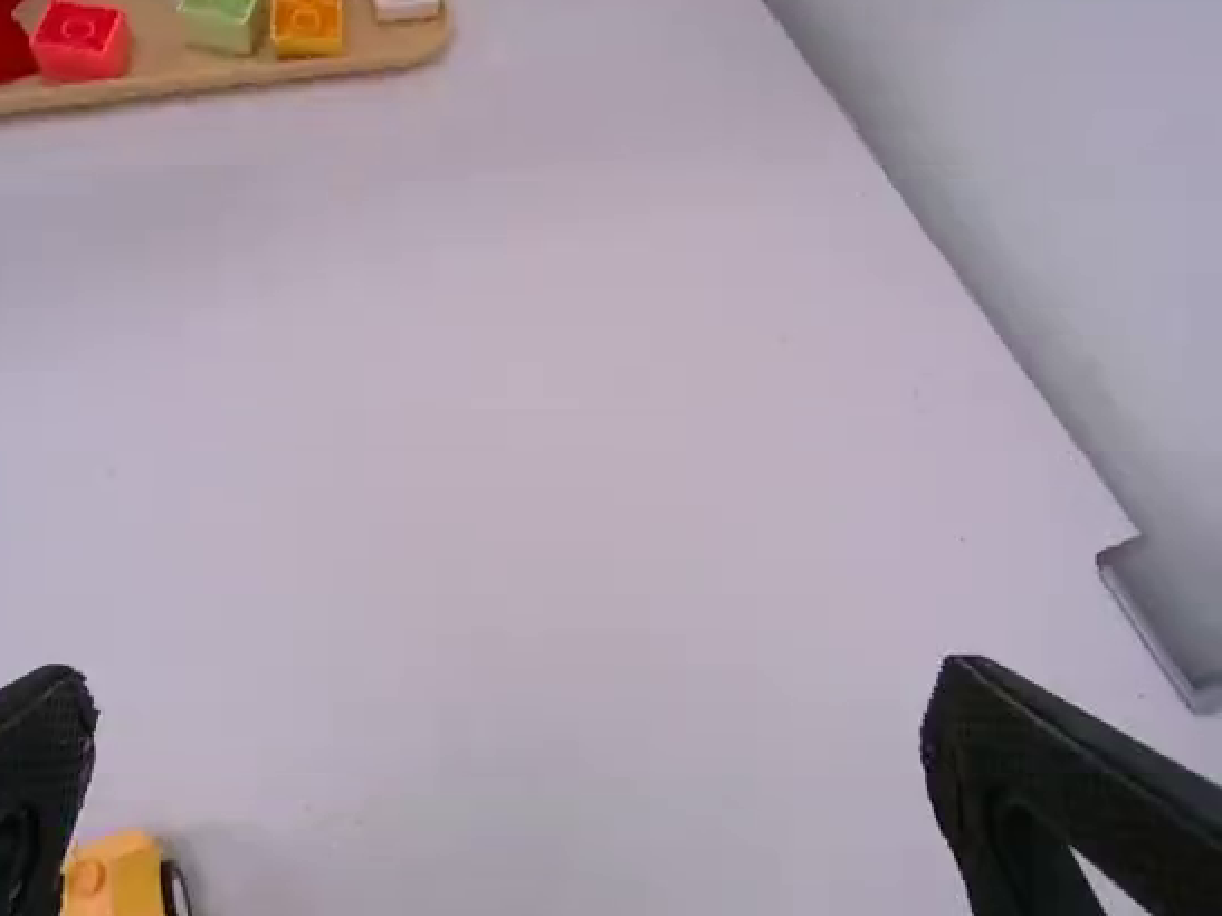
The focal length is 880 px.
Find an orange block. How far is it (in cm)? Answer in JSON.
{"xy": [307, 23], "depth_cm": 41.0}
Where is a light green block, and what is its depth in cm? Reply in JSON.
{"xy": [222, 5], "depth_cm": 40.4}
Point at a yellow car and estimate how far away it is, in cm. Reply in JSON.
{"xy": [121, 872], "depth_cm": 23.1}
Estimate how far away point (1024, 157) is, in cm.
40.4
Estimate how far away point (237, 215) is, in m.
0.38
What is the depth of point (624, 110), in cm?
44.5
